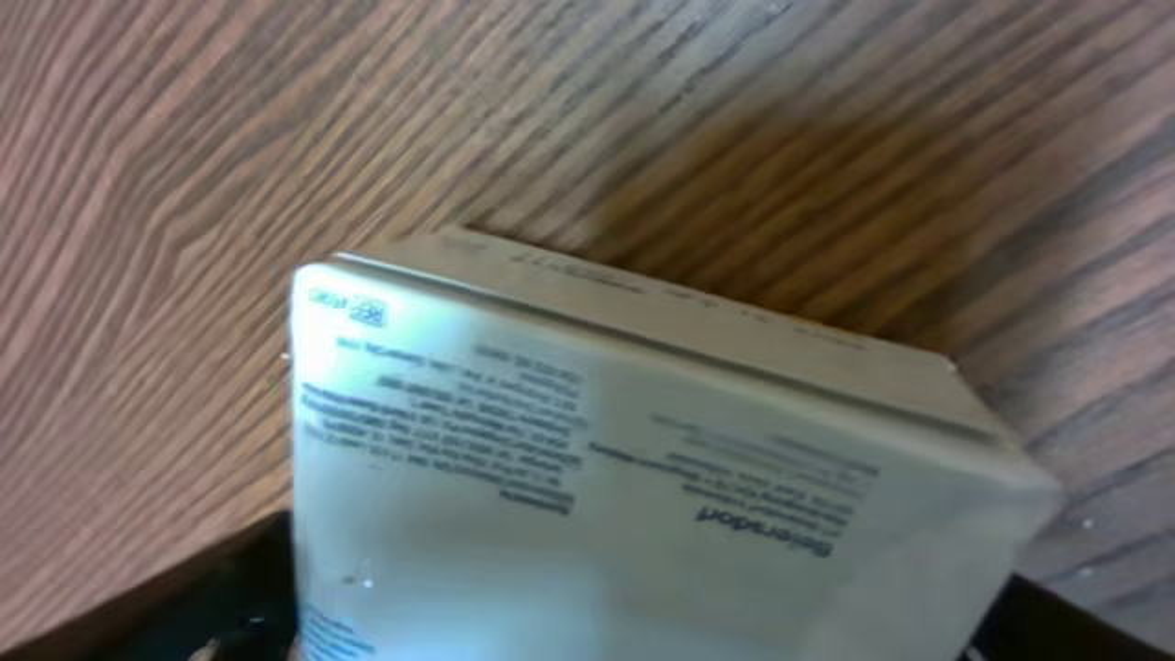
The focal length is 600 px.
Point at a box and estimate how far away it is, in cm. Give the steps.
Location: (630, 469)
Endpoints: (294, 443), (1017, 446)
Size in the image = √((1017 - 294)² + (446 - 443)²) = 723 px
True size ≈ 7.7 cm
Distance = focal length · true size / size in the image = 600 · 7.7 / 723 = 6.4 cm
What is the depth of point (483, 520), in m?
0.066
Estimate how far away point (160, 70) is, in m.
0.109
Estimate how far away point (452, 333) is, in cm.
6.1
